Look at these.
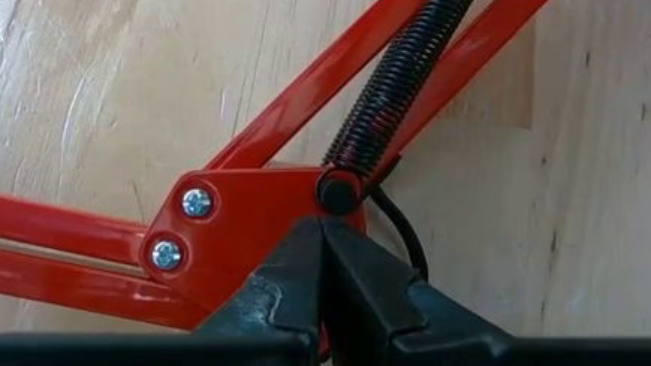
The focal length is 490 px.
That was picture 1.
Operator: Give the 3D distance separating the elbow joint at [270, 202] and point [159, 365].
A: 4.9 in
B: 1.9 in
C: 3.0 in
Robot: C
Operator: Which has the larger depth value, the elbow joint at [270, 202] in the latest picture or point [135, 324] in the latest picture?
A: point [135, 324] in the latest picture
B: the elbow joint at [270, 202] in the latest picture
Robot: A
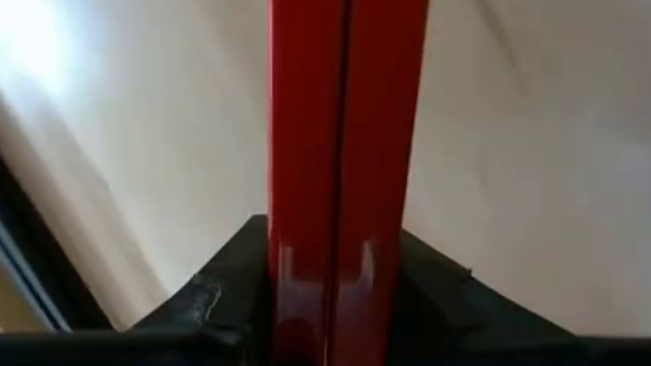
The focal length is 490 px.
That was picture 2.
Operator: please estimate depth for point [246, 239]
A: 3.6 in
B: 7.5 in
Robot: A
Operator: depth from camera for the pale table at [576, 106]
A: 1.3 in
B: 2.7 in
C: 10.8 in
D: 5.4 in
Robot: D
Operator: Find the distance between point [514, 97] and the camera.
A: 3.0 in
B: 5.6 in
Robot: B
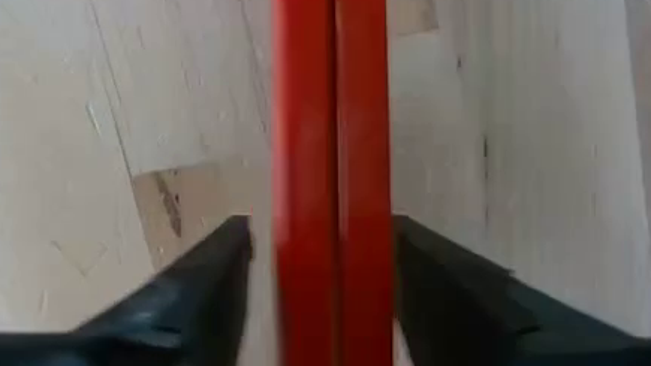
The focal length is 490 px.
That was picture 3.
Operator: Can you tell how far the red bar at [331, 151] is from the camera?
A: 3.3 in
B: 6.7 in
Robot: A
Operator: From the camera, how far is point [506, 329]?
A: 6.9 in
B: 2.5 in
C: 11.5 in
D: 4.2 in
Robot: B
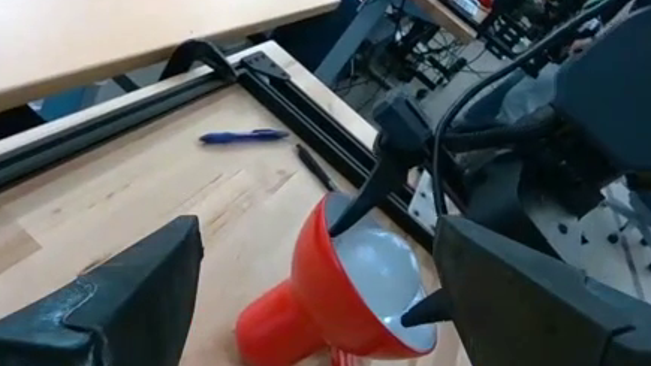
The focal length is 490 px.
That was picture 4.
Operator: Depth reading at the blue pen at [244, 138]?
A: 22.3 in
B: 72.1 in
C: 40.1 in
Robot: A
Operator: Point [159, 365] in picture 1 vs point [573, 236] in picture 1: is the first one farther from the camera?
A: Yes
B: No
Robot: B
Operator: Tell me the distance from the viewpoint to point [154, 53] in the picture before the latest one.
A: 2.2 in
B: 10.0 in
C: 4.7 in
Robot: C
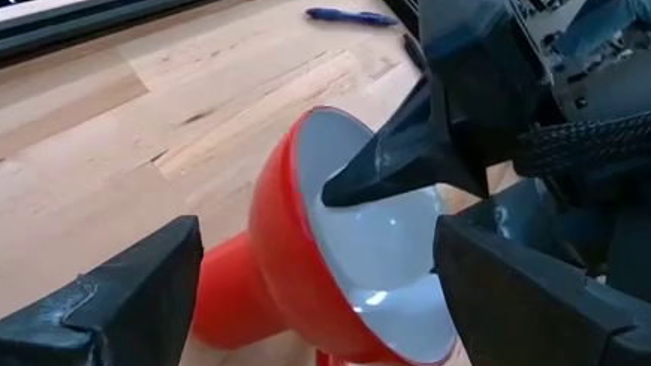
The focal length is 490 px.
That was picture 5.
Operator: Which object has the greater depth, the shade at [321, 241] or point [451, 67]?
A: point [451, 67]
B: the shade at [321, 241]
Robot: B
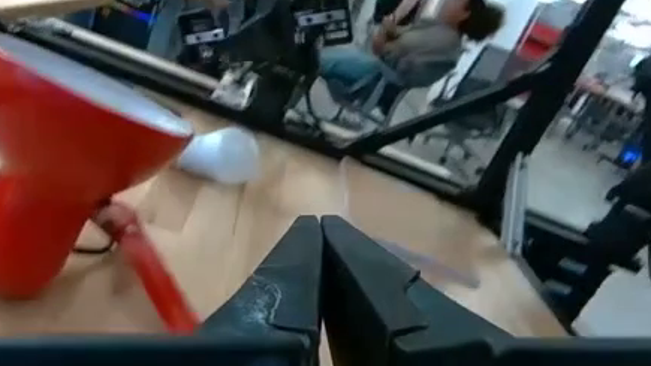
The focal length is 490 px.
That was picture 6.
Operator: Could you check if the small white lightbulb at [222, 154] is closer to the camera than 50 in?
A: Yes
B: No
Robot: A
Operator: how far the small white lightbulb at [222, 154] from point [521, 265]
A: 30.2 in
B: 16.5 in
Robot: B
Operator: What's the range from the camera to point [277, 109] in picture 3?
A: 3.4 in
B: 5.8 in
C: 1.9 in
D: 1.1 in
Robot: A
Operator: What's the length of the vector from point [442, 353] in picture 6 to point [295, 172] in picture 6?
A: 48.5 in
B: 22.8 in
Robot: B
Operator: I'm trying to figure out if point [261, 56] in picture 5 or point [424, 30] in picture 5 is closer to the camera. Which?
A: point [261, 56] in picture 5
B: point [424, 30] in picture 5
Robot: B
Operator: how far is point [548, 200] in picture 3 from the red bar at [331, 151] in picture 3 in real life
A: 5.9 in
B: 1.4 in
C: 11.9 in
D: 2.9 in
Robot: D
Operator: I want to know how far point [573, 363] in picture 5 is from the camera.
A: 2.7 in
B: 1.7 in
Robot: A
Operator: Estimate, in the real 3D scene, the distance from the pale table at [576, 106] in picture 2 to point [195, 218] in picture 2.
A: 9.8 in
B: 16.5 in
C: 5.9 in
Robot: C
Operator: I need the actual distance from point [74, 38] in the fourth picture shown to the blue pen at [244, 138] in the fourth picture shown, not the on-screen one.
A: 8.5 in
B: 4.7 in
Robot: A
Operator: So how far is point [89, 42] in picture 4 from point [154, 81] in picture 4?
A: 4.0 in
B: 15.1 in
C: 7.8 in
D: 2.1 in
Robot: A
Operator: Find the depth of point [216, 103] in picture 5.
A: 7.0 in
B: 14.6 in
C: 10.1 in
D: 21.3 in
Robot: B
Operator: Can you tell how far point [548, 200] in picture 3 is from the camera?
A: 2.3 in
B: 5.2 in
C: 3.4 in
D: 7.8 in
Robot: B
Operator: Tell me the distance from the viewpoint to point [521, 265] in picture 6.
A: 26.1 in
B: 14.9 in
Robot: A
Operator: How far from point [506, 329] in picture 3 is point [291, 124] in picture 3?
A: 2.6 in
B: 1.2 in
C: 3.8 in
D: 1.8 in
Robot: D
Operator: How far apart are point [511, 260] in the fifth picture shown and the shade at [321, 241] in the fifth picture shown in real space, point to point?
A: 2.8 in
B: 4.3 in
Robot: B
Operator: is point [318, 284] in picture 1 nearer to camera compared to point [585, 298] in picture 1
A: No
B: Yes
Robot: B
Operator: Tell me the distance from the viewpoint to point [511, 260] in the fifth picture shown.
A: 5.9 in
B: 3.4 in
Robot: B
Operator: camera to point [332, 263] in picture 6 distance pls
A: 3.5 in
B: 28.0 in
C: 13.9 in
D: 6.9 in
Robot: A
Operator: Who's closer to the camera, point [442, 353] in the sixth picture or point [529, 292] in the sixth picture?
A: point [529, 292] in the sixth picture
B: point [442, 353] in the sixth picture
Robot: B
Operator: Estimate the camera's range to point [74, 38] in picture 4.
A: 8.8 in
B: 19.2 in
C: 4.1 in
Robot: B
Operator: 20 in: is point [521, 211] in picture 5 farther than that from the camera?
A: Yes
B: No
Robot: B
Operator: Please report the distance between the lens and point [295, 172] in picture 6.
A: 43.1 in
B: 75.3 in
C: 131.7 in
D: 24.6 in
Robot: D
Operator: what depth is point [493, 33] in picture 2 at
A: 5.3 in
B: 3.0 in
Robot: A
